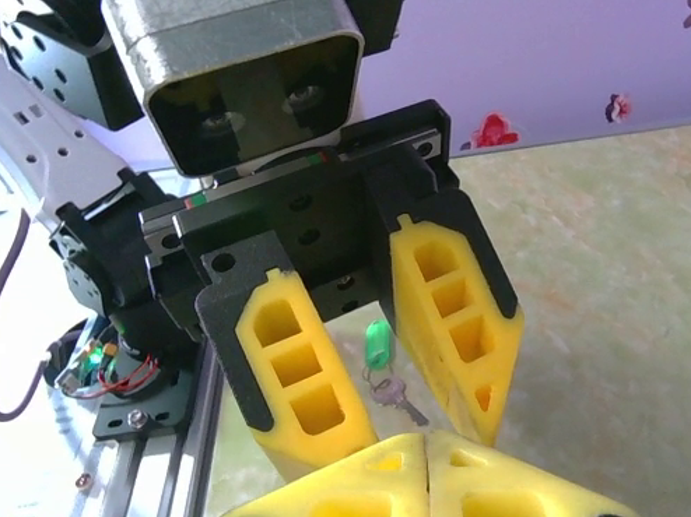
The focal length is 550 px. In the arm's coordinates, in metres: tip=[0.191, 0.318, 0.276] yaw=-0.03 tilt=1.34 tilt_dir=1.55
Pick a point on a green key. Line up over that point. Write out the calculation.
Green key: at (379, 336)
Spot straight below the gripper: below the image
Error right in the image: about -0.047 m
Error up in the image: about 0.256 m
Image right, in the arm's axes = (cos(yaw), sin(yaw)) = (cos(-0.03), sin(-0.03)) = (1.000, -0.030)
Image up, in the arm's axes = (-sin(yaw), cos(yaw)) = (0.030, 1.000)
Move = error right * image right + error up * image up = -0.047 * (1.000, -0.030) + 0.256 * (0.030, 1.000) = (-0.039, 0.257) m
Goal = tip + move = (0.191, 0.318) + (-0.039, 0.257) = (0.152, 0.575) m
Length of the move = sqrt((-0.039)^2 + 0.257^2) = 0.260 m
Lined up before the move (within 0.02 m)? 0.260 >= 0.02, so no
